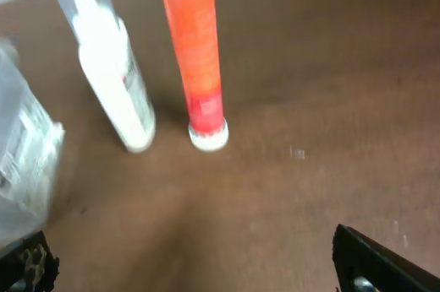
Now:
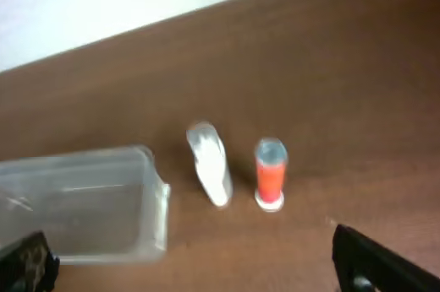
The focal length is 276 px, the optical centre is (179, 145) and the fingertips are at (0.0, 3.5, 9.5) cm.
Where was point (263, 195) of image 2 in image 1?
[195, 115]
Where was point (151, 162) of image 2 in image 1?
[12, 61]
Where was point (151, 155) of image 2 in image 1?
[17, 57]
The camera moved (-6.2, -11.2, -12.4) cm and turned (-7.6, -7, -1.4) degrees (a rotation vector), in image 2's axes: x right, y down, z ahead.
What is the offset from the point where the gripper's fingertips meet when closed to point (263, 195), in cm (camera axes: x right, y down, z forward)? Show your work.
In image 1: (195, 115)
Lens distortion: small
Corrected for the turn = (195, 115) rotated by (7.6, 7, 1.4) degrees = (231, 77)
Disparity in y = 77 - 195 = -118 px
Pixels from centre = 77 - 145 = -68 px
Depth = (focal length * move down - pixels from centre * move ahead) / disparity = (276 * (-11.2) - (-68) * (-12.4)) / (-118) = (-3091.2 - 843.2) / (-118) = -3934.4 / (-118) = 33.3 cm
Right of the camera = (x - centre x) * depth / focal length = (263 - 179) * 33.3 / 276 = 10.1 cm
Down from the camera = (y - centre y) * depth / focal length = (195 - 145) * 33.3 / 276 = 6.0 cm
Offset = (right, down, depth) - fingertips = (10.1, 6.0, 33.3) - (0.0, 3.5, 9.5) = (10.1, 2.5, 23.8) cm
Between the fingers? no
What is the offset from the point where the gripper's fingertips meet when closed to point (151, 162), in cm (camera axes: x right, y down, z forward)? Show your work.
In image 1: (12, 61)
Lens distortion: small
Corrected for the turn = (12, 61) rotated by (7.6, 7, 1.4) degrees = (51, 22)
Disparity in y = 22 - 162 = -140 px
Pixels from centre = 22 - 145 = -123 px
Depth = (focal length * move down - pixels from centre * move ahead) / disparity = (276 * (-11.2) - (-123) * (-12.4)) / (-140) = (-3091.2 - 1525.2) / (-140) = -4616.4 / (-140) = 33.0 cm
Right of the camera = (x - centre x) * depth / focal length = (151 - 179) * 33.0 / 276 = -3.3 cm
Down from the camera = (y - centre y) * depth / focal length = (162 - 145) * 33.0 / 276 = 2.0 cm
Offset = (right, down, depth) - fingertips = (-3.3, 2.0, 33.0) - (0.0, 3.5, 9.5) = (-3.3, -1.5, 23.5) cm
Between the fingers? no
